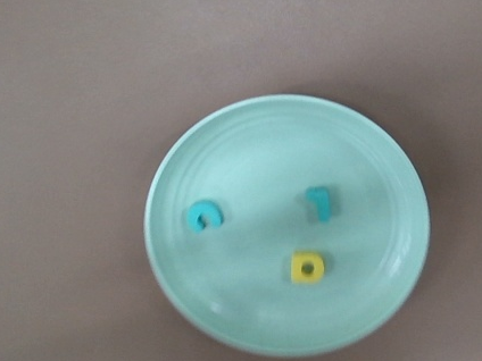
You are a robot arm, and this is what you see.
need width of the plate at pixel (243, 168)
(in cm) 19.4 centimeters
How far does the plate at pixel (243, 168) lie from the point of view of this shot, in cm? 30.8 centimeters
